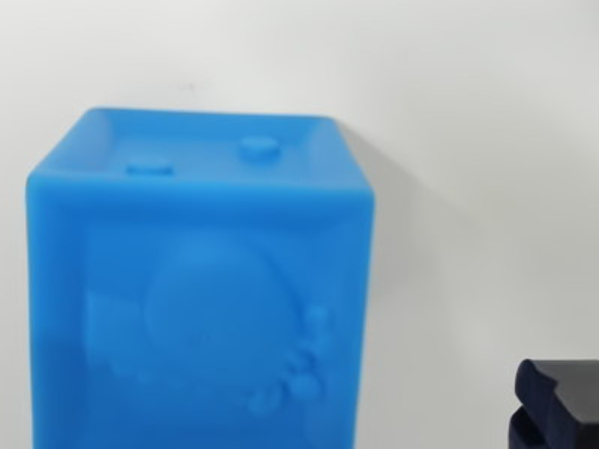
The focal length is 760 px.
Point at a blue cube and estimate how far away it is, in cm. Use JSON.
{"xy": [201, 241], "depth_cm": 11.8}
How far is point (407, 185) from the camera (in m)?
0.167
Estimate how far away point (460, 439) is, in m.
0.184
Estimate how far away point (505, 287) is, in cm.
17.4
